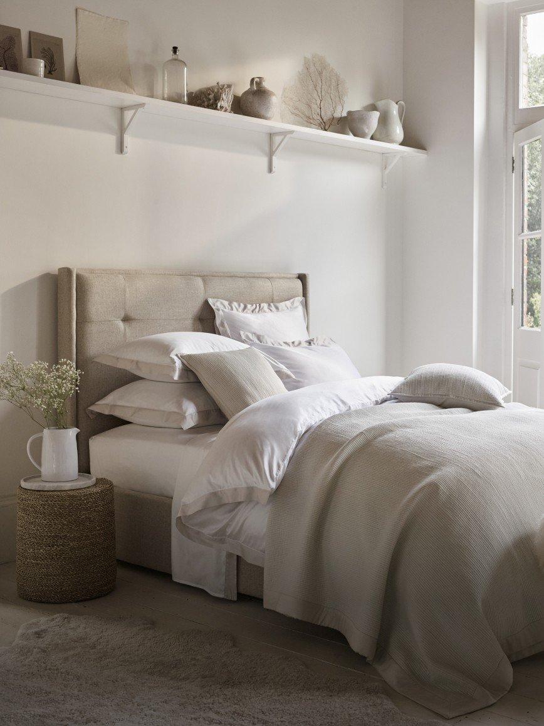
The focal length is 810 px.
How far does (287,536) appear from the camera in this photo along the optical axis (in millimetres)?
2404

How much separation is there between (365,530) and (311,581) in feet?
0.80

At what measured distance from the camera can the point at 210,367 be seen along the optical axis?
3.00m

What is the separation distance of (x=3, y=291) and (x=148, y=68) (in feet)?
3.98

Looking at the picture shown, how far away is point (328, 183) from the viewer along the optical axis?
4.48m

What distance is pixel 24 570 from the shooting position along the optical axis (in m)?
2.74

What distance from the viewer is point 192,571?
282 centimetres

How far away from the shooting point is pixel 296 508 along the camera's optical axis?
240cm

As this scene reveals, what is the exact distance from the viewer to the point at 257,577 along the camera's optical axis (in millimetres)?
2652

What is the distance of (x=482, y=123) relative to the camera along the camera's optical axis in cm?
476

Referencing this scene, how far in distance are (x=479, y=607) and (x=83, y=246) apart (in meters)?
2.12

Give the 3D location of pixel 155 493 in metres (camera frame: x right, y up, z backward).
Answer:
(-0.43, -0.48, -2.98)

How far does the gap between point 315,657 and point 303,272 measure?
2.46 meters

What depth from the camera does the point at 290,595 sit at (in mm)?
2383

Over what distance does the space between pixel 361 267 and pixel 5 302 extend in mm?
2315

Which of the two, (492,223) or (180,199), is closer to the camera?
(180,199)

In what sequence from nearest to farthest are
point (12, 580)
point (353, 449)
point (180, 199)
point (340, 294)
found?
point (353, 449), point (12, 580), point (180, 199), point (340, 294)

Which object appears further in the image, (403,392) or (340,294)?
(340,294)

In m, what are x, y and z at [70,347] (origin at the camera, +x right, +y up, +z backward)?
(-0.79, 0.06, -3.16)

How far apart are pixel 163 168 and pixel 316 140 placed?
42.0 inches

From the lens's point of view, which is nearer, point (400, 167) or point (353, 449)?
point (353, 449)

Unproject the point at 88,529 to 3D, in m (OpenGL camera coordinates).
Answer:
(-0.62, -0.56, -2.73)

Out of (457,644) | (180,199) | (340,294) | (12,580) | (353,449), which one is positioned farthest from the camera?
(340,294)
